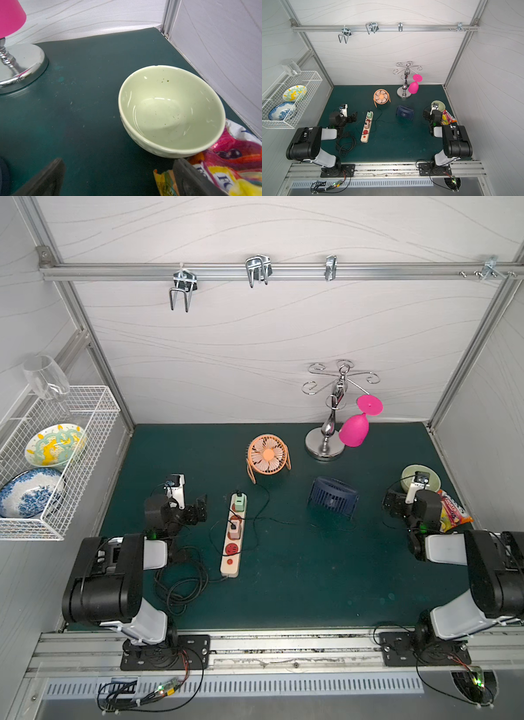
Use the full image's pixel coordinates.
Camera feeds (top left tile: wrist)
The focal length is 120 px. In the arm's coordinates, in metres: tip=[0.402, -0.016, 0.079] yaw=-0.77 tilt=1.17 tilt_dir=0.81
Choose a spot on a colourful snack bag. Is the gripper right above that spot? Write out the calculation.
Colourful snack bag: at (242, 168)
Going straight down, the gripper lands at: (119, 180)
Gap right in the picture: about 0.105 m
Gap up in the picture: about -0.001 m
Picture right, in the arm's axes = (cos(yaw), sin(yaw)) = (cos(-0.77), sin(-0.77)) = (0.718, -0.696)
Picture up, in the arm's axes = (-sin(yaw), cos(yaw)) = (0.696, 0.718)
Move = gap right * picture right + gap up * picture up = 0.105 * (0.718, -0.696) + (-0.001) * (0.696, 0.718) = (0.075, -0.074) m
Target = tip + move = (0.402, -0.016) + (0.075, -0.074) = (0.477, -0.090) m
Distance to move = sqrt(0.075^2 + (-0.074)^2) = 0.105 m
Lined up (within 0.02 m)? 0.105 >= 0.02, so no
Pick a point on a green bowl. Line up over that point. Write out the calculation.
Green bowl: at (171, 110)
Going straight down, the gripper lands at: (119, 180)
Gap right in the picture: about 0.083 m
Gap up in the picture: about 0.084 m
Picture right, in the arm's axes = (cos(yaw), sin(yaw)) = (cos(-0.77), sin(-0.77)) = (0.718, -0.696)
Picture up, in the arm's axes = (-sin(yaw), cos(yaw)) = (0.696, 0.718)
Move = gap right * picture right + gap up * picture up = 0.083 * (0.718, -0.696) + 0.084 * (0.696, 0.718) = (0.118, 0.003) m
Target = tip + move = (0.402, -0.016) + (0.118, 0.003) = (0.520, -0.013) m
Distance to move = sqrt(0.118^2 + 0.003^2) = 0.118 m
Already lined up (within 0.02 m)? 0.118 >= 0.02, so no
